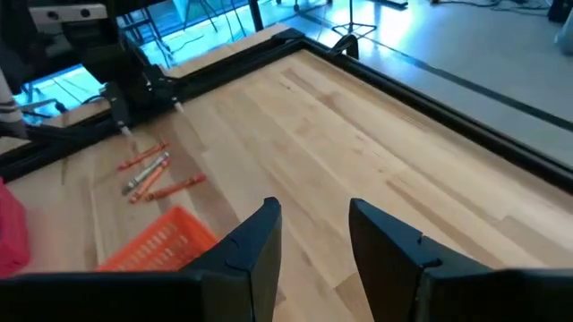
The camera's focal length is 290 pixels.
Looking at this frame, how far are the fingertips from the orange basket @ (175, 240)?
282 mm.
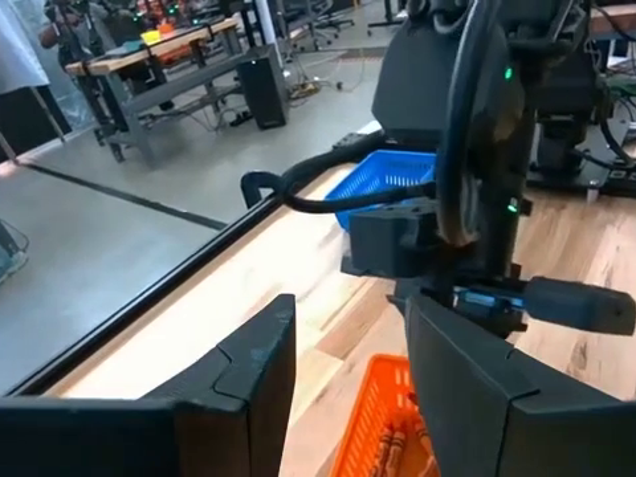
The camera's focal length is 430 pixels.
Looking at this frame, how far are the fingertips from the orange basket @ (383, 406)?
272 mm.
